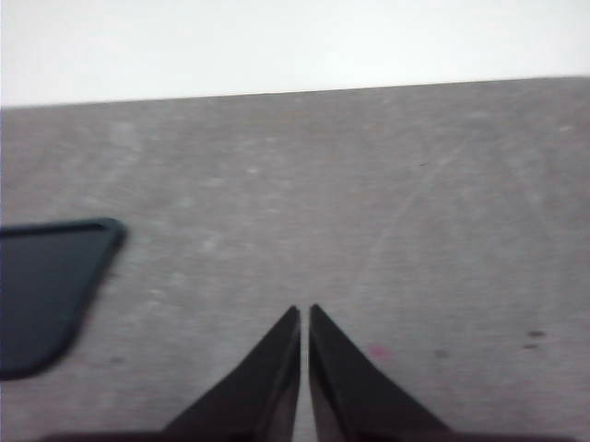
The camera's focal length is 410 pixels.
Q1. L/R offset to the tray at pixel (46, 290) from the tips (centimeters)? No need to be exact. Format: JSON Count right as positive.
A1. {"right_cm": -19}

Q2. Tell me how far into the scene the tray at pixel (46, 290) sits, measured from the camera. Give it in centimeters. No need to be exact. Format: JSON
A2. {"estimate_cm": 31}

